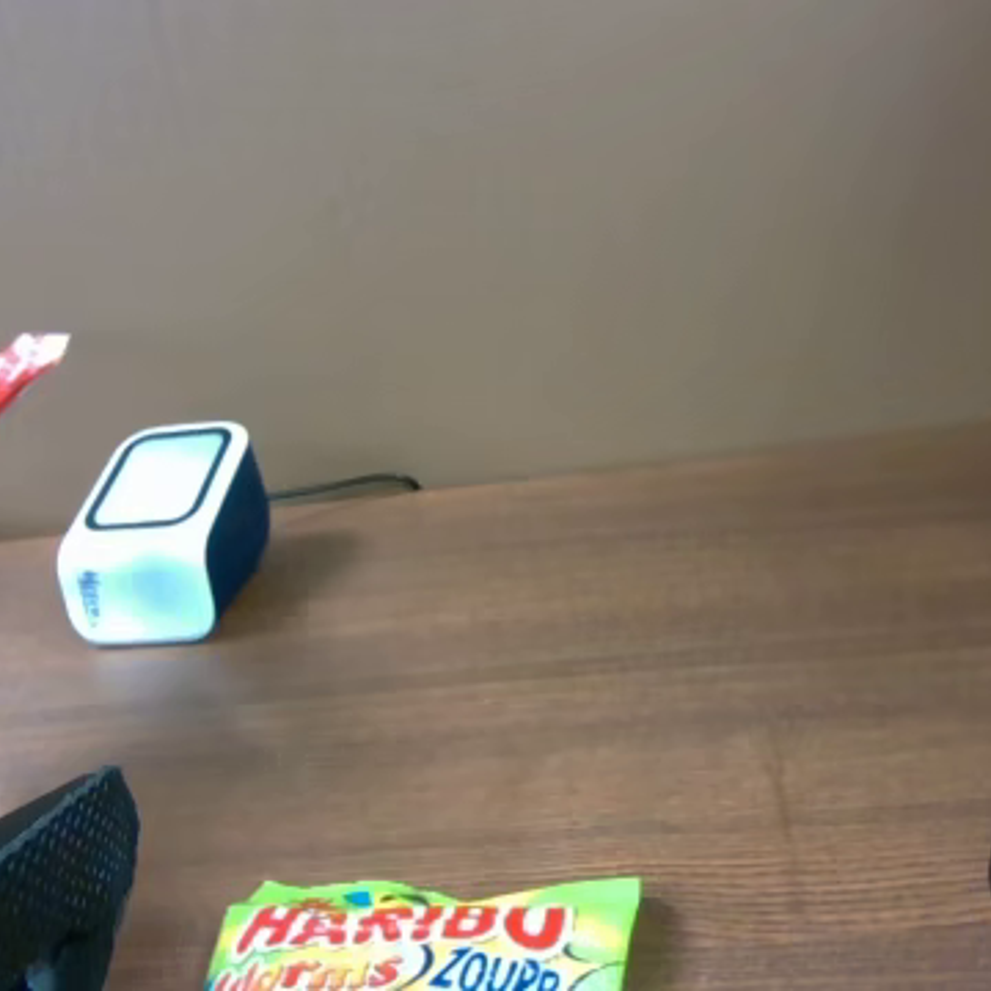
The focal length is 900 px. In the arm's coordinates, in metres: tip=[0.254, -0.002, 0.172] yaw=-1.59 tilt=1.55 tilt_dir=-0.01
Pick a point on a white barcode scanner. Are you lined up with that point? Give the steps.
White barcode scanner: at (166, 538)
Where the gripper would land if lowered straight down: below the picture
Error right in the picture ≈ -0.236 m
Error up in the picture ≈ 0.351 m
Picture right, in the arm's axes = (cos(yaw), sin(yaw)) = (cos(-1.59), sin(-1.59)) = (-0.019, -1.000)
Picture up, in the arm's axes = (-sin(yaw), cos(yaw)) = (1.000, -0.019)
Move = error right × picture right + error up × picture up = -0.236 × (-0.019, -1.000) + 0.351 × (1.000, -0.019) = (0.355, 0.229) m
Goal = tip + move = (0.254, -0.002) + (0.355, 0.229) = (0.609, 0.227) m
Distance to move = √(0.355² + 0.229²) = 0.422 m
Lined up (within 0.02 m)? 0.422 ≥ 0.02, so no
